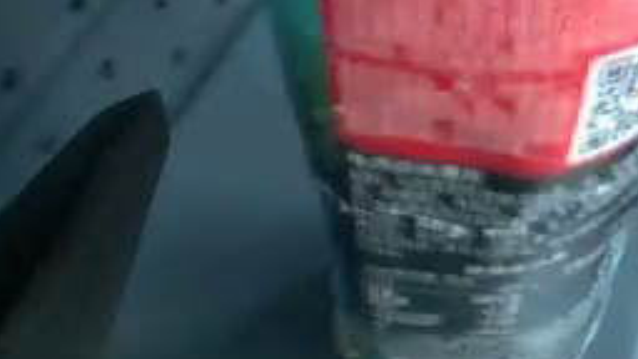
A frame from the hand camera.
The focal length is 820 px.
The surface at 13,3 or the surface at 95,95: which one is farther away from the camera?

The surface at 95,95.

The surface at 11,26 or the surface at 599,357: which one is farther away from the camera?

The surface at 599,357.

The surface at 210,352 or the surface at 6,66: which one is farther away from the camera?

The surface at 210,352.

The surface at 193,260 is less than 10cm from camera, true? Reply YES or NO.

NO.

How far apart, point to point, are the surface at 193,260 and the surface at 599,357?

11.5cm.

How far are the surface at 210,352 and the surface at 95,95 from each other?

7.3cm.

